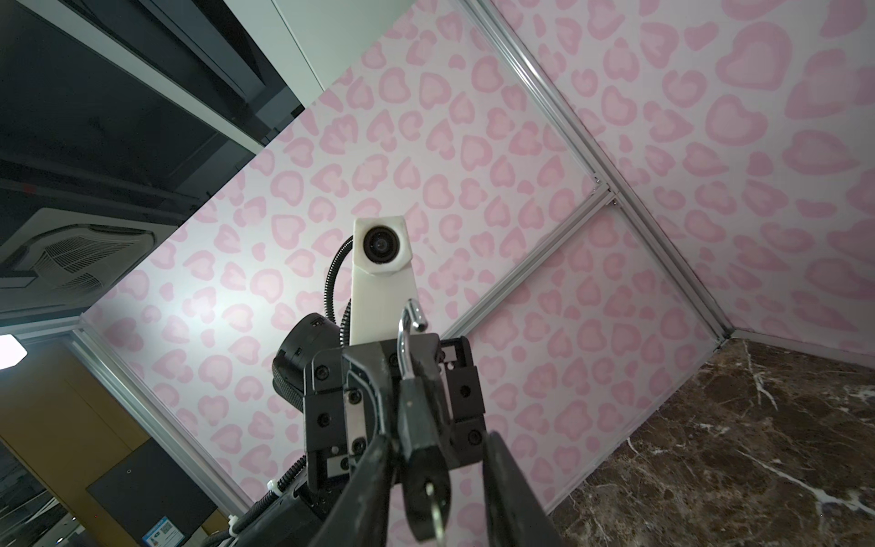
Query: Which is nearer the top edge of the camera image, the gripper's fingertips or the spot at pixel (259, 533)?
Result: The gripper's fingertips.
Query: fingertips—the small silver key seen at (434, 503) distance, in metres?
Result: About 0.02 metres.
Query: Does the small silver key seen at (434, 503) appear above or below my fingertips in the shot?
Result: Below.
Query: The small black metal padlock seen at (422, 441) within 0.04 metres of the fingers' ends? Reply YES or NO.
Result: YES.
